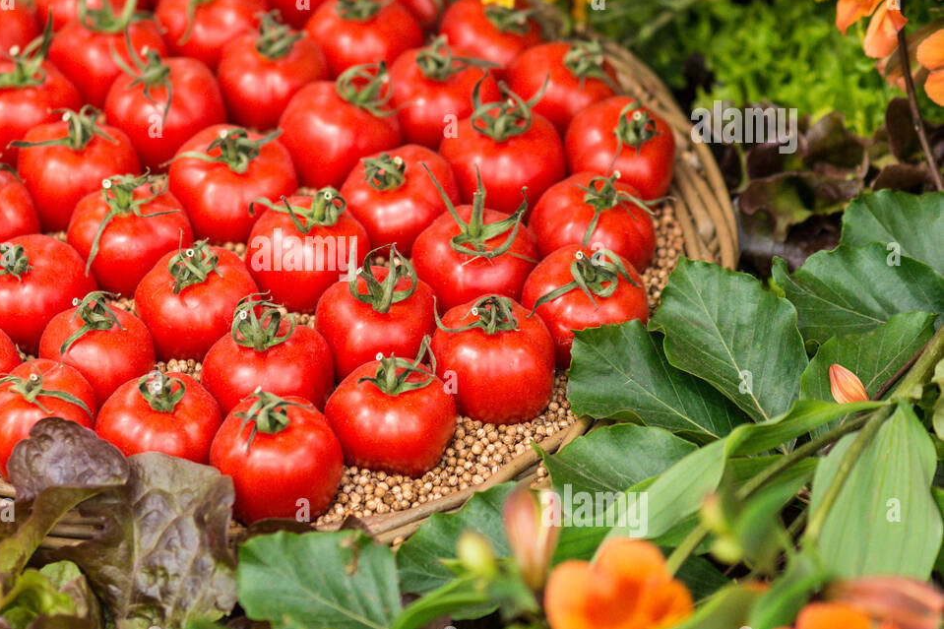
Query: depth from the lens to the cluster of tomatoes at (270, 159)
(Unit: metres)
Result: 0.929
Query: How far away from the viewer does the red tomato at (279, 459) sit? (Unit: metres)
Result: 0.791
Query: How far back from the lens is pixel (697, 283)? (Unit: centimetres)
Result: 82.7
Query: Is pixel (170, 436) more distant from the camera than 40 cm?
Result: Yes
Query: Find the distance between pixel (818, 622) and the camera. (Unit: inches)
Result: 23.3
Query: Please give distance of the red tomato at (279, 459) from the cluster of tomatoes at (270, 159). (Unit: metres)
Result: 0.206
